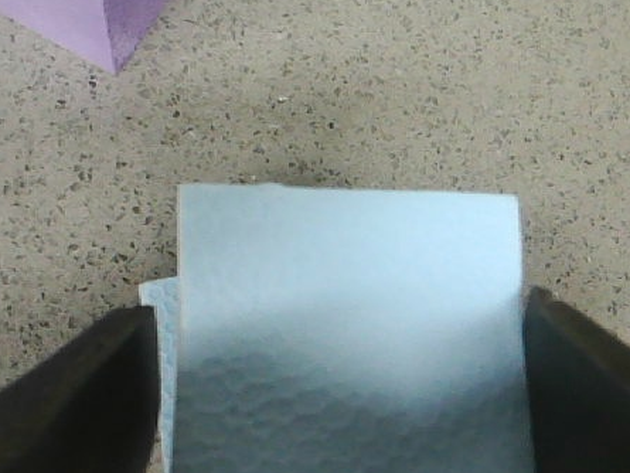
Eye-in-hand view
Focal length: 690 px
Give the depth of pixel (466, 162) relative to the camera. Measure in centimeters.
about 26.0 centimeters
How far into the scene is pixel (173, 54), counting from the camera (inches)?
about 9.6 inches
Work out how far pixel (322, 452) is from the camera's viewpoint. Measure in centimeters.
about 10.2 centimeters
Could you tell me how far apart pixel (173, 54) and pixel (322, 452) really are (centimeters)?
about 17.9 centimeters
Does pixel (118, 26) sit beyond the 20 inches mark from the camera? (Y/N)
N
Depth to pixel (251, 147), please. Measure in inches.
about 9.6 inches
